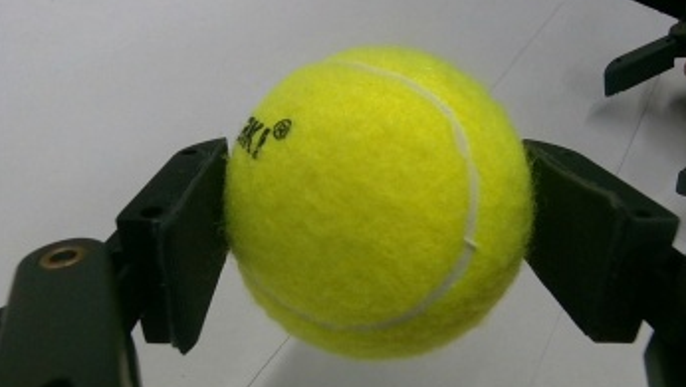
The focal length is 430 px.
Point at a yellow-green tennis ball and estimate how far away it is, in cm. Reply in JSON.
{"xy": [377, 185], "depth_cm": 6.2}
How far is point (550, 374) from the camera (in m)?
0.185
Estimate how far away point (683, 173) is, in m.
0.219
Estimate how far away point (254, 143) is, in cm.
7.0
